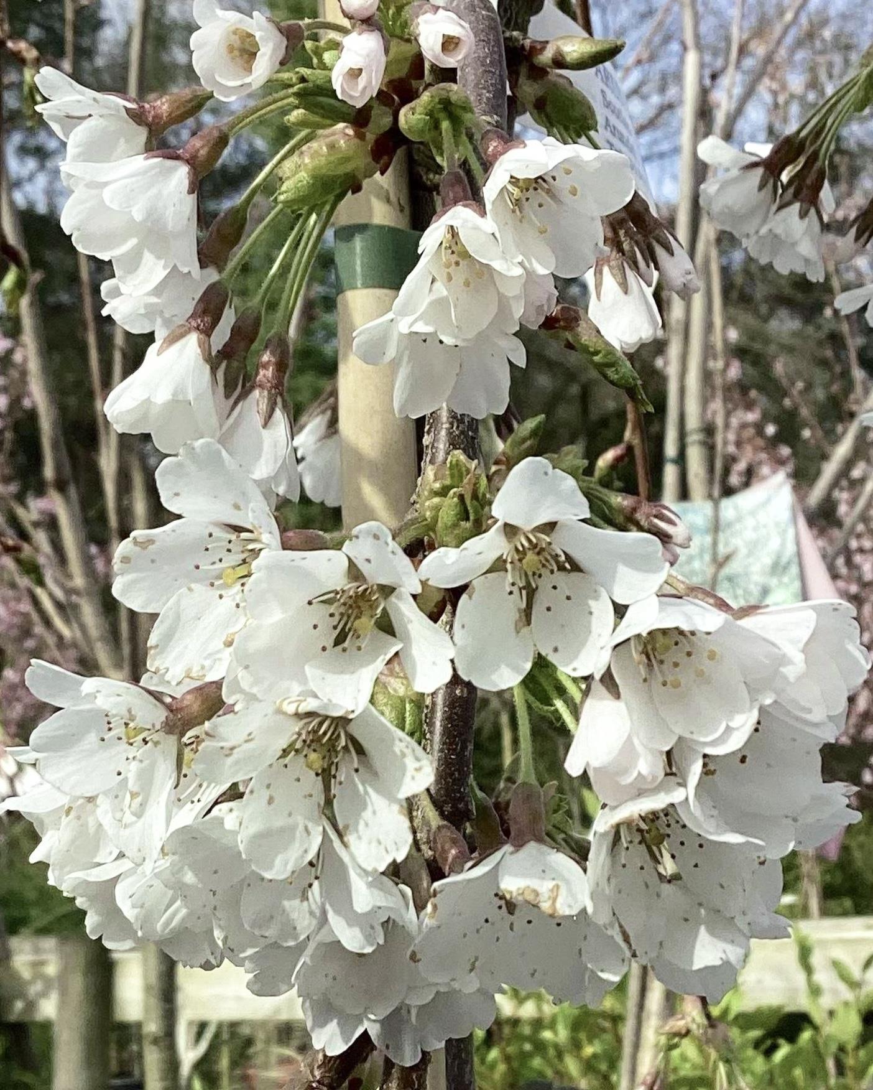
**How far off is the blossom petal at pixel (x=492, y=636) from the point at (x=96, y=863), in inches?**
I get 3.0 inches.

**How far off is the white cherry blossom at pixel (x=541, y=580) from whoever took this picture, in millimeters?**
It's 246 millimeters away.

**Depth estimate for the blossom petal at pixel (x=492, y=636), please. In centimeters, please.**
That's 24.2 centimeters.

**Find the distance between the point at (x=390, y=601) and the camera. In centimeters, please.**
24.2 centimeters from the camera.

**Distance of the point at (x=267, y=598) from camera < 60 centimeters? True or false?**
True

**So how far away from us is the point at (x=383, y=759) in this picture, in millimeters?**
Close to 242 millimeters.

